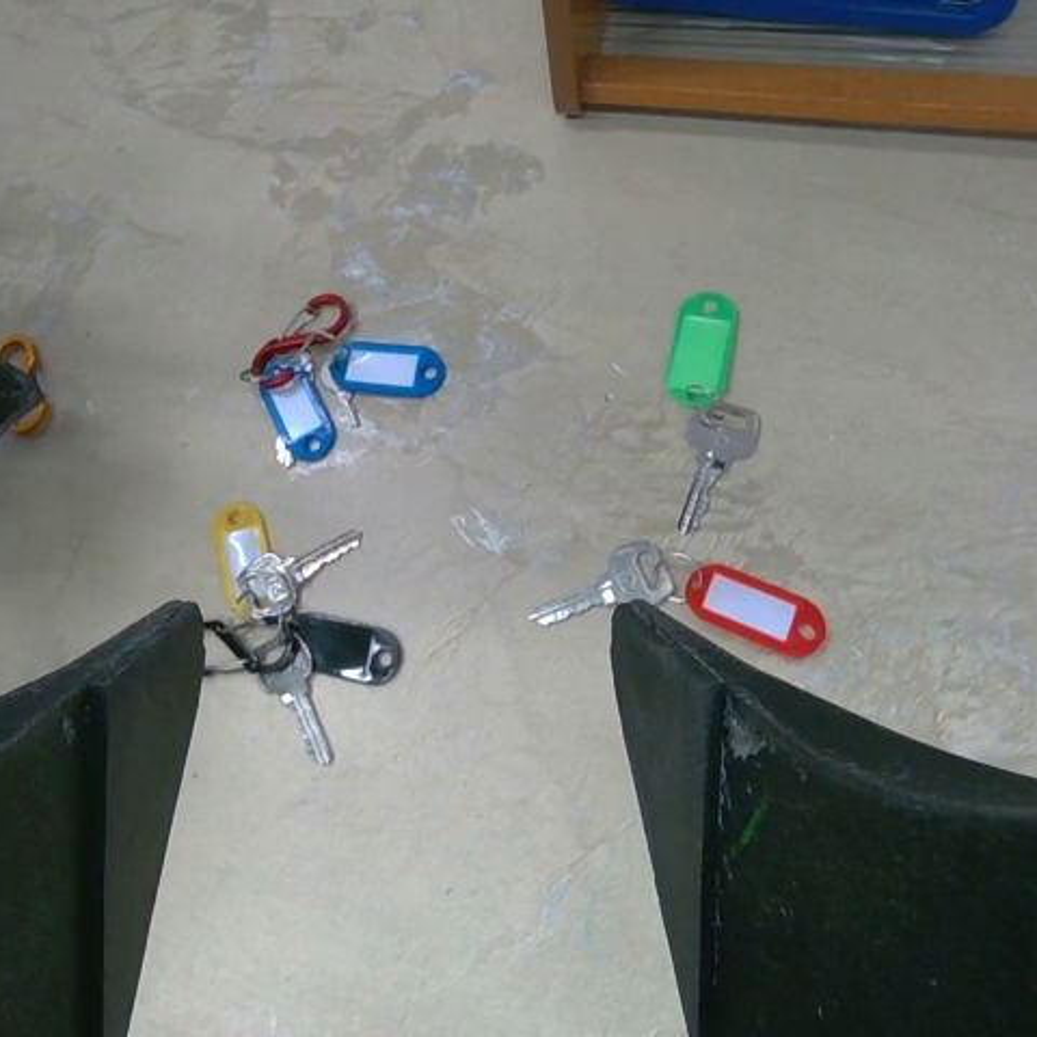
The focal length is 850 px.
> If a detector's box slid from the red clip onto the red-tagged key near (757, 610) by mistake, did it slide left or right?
right
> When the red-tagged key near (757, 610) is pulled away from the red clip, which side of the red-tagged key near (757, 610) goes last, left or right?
left
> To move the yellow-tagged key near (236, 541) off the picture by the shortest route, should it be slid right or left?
left
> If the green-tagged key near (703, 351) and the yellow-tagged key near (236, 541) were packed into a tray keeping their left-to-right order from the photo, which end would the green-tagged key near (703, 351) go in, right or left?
right
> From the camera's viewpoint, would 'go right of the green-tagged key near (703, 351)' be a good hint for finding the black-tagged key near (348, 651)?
no
